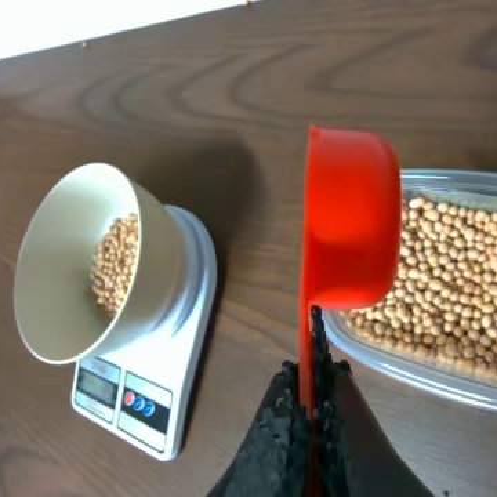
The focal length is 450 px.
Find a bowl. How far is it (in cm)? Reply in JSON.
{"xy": [69, 333], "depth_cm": 39.8}
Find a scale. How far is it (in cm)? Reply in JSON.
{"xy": [133, 381], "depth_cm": 41.4}
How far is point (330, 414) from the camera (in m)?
0.072
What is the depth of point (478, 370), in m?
0.249
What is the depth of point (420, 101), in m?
0.353
